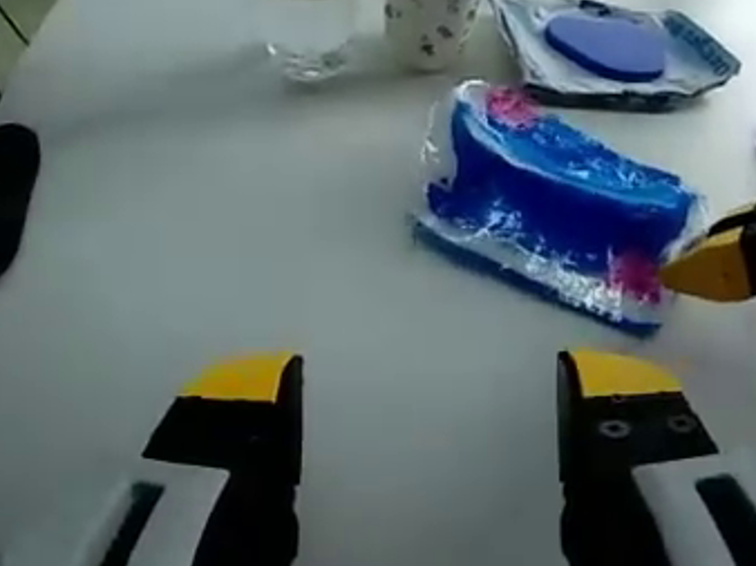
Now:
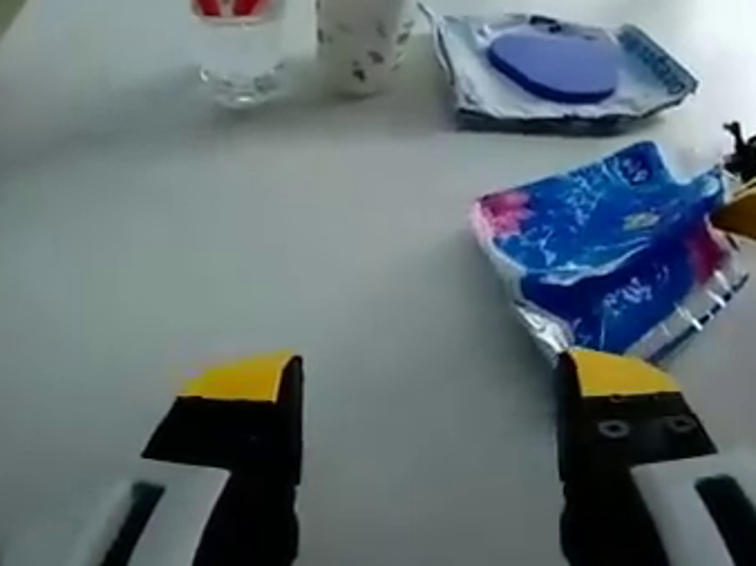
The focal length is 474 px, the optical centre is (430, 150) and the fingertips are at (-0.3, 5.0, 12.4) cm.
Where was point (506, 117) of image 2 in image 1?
[569, 92]
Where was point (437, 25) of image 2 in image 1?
[498, 6]
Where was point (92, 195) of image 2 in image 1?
[155, 170]
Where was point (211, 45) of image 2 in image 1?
[283, 18]
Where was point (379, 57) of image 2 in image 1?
[448, 32]
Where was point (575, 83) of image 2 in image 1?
[629, 63]
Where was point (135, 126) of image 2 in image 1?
[198, 101]
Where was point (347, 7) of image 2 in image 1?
out of view
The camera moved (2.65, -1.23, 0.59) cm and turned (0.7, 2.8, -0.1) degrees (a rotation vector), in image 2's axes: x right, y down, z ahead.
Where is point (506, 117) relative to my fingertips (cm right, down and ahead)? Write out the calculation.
Same point in image 1: (569, 92)
Lens distortion: too large to triangulate
Depth by eye ~ 28.8 cm
Right of the camera = (x - centre x) * depth / focal length = (506 - 430) * 28.8 / 474 = 4.6 cm
Down from the camera = (y - centre y) * depth / focal length = (117 - 150) * 28.8 / 474 = -2.0 cm
Offset = (right, down, depth) - fingertips = (4.6, -2.0, 28.8) - (-0.3, 5.0, 12.4) = (4.9, -7.0, 16.4) cm
Would closing now pinch that exact spot? no
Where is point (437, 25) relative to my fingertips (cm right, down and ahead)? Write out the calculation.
Same point in image 1: (498, 6)
Lens distortion: small
Without the rotation = (498, 6) rotated by (-0.7, -2.8, 0.1) degrees = (475, 13)
Parallax in x = 475 - 437 = 38 px
Pixels from centre = 475 - 430 = 45 px
Depth = (focal length * move right - pixels from centre * move ahead) / parallax = (474 * 2.65 - 45 * 0.59) / 38 = (1256.1 - 26.55) / 38 = 1229.55 / 38 = 32.4 cm
Right of the camera ~ 0.5 cm
Down from the camera ~ -8.8 cm
Offset = (right, down, depth) - fingertips = (0.5, -8.8, 32.4) - (-0.3, 5.0, 12.4) = (0.8, -13.8, 20.0) cm
Would closing now pinch that exact spot? no
